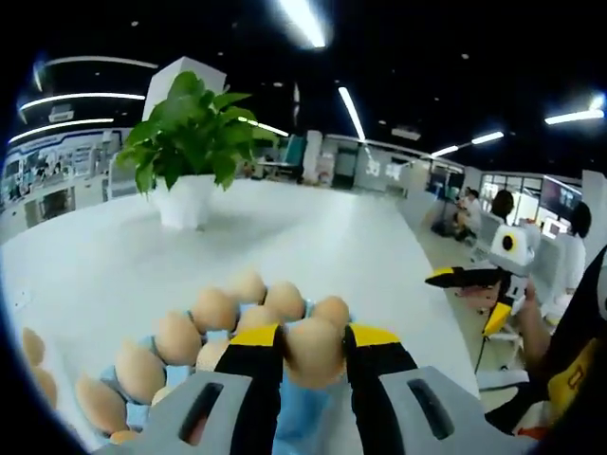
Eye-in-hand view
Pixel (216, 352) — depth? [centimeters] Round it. 10 cm
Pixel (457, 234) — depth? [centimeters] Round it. 345 cm
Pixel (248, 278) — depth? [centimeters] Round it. 20 cm
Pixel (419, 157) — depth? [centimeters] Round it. 495 cm
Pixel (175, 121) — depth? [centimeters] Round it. 26 cm
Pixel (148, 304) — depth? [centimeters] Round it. 18 cm
